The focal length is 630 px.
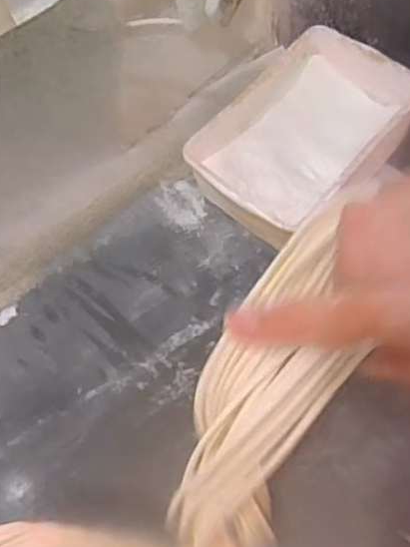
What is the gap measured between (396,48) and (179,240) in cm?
57.2

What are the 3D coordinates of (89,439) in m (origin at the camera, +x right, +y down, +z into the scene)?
(-0.127, 0.184, 0.694)

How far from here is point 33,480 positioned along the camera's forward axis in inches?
26.63

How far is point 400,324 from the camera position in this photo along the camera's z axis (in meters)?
0.216

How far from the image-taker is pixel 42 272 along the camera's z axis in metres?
0.781

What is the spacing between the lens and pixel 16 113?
22.99 inches

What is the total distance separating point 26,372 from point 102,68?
0.357m

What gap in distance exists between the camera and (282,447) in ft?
0.971

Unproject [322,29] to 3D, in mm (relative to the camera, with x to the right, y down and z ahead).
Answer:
(157, -324, 835)

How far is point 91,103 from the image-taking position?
0.636 metres

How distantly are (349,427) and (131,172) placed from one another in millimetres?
417

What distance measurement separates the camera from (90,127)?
0.677 metres

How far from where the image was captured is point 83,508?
65.7 centimetres

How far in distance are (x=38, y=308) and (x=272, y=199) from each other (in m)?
0.321

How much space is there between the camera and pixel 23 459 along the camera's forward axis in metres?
0.691

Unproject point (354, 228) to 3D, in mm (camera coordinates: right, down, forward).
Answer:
(58, -17, 241)

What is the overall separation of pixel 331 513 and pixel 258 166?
439 mm
